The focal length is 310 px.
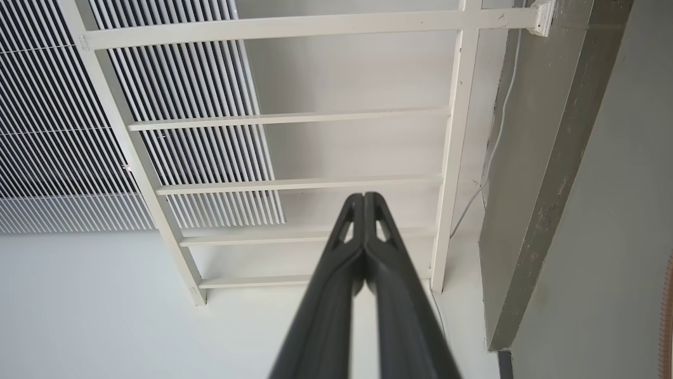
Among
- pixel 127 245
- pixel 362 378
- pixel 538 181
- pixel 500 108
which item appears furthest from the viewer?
pixel 127 245

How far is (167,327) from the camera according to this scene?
1.137m

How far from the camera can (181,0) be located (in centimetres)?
69.6

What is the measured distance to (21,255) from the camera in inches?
50.08

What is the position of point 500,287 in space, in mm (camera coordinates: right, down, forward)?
(495, 297, 915)

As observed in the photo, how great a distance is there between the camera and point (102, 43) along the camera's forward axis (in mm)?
680

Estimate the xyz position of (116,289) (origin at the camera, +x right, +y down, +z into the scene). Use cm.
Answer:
(-82.2, 37.5, 119.7)

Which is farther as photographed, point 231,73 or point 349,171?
point 349,171

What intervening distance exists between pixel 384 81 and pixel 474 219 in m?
0.578

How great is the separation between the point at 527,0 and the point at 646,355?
2.502 ft

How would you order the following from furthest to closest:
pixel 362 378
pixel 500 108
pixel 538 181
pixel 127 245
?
pixel 127 245, pixel 362 378, pixel 500 108, pixel 538 181

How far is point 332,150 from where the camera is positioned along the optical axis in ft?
3.520

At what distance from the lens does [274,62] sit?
0.927 m

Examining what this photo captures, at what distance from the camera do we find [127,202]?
3.806ft

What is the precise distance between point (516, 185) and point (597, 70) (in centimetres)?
33.4

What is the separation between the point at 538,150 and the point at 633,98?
0.205 m

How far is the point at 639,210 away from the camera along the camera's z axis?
493 millimetres

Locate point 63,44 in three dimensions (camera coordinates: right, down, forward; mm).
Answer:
(-713, -378, 800)

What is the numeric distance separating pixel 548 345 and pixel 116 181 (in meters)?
1.433

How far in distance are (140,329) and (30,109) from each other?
31.57 inches

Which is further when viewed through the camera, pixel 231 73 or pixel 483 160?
pixel 483 160

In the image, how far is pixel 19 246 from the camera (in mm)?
1284

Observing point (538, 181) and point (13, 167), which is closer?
point (538, 181)
